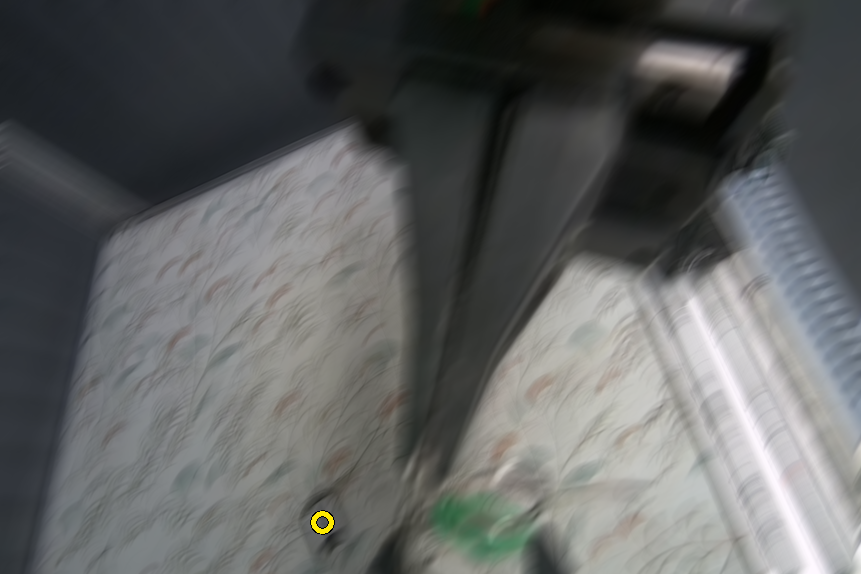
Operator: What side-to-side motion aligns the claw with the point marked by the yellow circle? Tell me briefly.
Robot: Approximately 12.8cm to the left.
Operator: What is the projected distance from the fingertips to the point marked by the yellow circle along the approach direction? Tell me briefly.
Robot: Looks like 18.9cm.
